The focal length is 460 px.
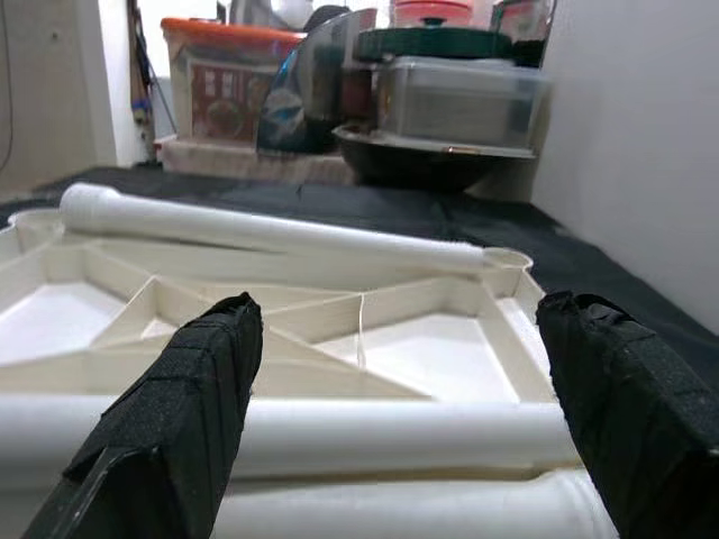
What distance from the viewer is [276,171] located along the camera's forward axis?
3.909 feet

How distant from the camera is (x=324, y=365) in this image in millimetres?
271

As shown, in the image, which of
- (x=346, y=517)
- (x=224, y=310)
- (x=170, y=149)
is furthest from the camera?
(x=170, y=149)

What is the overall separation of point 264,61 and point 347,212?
62.3cm

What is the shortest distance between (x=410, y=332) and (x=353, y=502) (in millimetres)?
212

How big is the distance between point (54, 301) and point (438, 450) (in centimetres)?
33.7

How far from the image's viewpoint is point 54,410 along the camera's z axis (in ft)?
0.567

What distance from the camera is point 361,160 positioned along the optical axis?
92.6 cm

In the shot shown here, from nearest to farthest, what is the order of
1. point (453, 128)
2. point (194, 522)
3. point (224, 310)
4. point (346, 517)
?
1. point (194, 522)
2. point (224, 310)
3. point (346, 517)
4. point (453, 128)

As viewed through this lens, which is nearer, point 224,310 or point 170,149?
point 224,310

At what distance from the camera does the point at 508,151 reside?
0.843 meters

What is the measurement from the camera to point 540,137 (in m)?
0.852

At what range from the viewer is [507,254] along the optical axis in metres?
0.503

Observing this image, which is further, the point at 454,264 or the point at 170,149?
the point at 170,149

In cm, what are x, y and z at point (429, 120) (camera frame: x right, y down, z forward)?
(13.1, -26.5, 83.5)

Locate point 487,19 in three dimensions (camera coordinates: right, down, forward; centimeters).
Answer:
(30.0, -57.5, 105.8)

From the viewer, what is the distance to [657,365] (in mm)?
71

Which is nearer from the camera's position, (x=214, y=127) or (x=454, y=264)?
(x=454, y=264)

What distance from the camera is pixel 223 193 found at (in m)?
0.742

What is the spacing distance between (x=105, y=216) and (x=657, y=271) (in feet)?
2.043

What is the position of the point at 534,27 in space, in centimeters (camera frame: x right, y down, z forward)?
(35.2, -47.6, 90.6)

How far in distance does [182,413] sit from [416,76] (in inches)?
32.43
